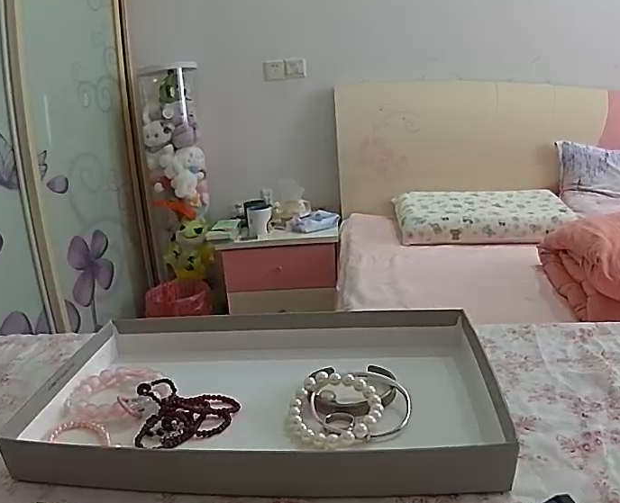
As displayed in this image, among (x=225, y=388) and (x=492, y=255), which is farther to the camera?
(x=492, y=255)

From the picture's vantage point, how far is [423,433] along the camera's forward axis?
1.133 feet

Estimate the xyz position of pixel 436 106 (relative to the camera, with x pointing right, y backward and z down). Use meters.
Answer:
(0.511, -2.193, -0.605)

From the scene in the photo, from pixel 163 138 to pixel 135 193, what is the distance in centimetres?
34.2

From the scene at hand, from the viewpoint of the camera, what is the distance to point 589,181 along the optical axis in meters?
2.06

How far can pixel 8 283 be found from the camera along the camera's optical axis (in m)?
1.44

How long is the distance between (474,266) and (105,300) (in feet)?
4.40

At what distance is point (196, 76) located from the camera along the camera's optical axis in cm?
227.3

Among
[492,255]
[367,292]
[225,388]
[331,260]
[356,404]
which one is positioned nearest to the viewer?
[356,404]

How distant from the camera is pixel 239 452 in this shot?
0.28 m

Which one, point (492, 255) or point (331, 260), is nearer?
point (492, 255)

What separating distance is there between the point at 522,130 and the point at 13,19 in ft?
6.30

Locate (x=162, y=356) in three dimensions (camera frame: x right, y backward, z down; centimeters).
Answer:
(-13.4, -48.6, 9.3)

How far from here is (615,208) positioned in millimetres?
1960

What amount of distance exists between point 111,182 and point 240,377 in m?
1.90

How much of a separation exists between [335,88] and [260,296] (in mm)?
900

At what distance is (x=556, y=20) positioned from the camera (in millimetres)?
2110

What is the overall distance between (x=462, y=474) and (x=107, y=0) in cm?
238.8

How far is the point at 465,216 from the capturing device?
188.7cm

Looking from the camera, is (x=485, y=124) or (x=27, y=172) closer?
(x=27, y=172)

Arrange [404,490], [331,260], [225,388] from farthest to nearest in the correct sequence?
[331,260] → [225,388] → [404,490]

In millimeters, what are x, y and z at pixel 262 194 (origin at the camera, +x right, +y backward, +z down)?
(-203, -2401, -248)

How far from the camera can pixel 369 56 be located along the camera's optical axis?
2.23m
